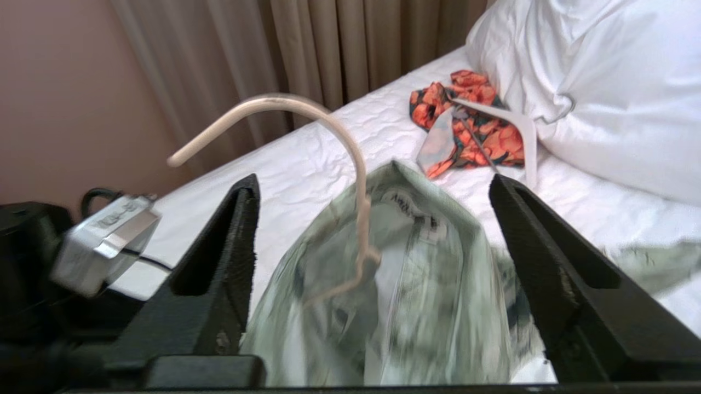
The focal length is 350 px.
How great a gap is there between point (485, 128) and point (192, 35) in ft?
4.160

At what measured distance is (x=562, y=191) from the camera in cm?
80.3

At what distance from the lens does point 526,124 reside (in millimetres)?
871

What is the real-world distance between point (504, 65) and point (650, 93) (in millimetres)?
395

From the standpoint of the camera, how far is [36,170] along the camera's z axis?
4.504 ft

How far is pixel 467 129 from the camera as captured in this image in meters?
0.945

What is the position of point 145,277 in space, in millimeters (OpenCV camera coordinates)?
(-409, 157, 695)

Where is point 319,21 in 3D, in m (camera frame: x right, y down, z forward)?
(-0.151, -0.818, 1.618)

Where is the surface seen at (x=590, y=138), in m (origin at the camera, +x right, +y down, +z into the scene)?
(0.533, -0.133, 0.780)

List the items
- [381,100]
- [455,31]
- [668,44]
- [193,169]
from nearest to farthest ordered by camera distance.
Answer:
[668,44]
[381,100]
[193,169]
[455,31]

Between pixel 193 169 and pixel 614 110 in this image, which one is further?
pixel 193 169

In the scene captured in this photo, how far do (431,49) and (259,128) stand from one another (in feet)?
3.541

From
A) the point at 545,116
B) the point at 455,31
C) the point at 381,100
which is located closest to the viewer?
the point at 545,116

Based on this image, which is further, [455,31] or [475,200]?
[455,31]

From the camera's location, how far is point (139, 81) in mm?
1449

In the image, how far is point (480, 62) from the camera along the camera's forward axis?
1.138m

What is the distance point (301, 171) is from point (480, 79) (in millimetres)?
620

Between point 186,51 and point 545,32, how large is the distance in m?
1.360

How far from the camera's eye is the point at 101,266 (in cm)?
18.0

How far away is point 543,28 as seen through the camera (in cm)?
89.1

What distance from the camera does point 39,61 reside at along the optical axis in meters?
1.238

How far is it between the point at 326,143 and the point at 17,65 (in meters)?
1.145

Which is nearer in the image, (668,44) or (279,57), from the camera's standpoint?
(668,44)
